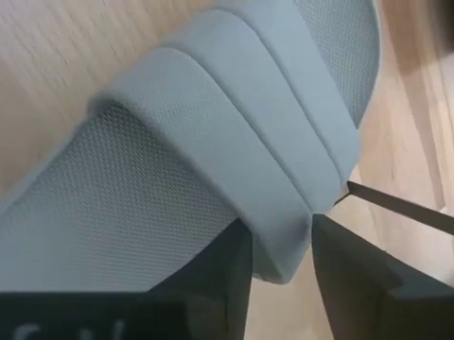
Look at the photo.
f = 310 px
Pointing the fingers straight at the grey-green slide seen at (193, 142) calls for a shift of 0.031 m left and 0.030 m up.
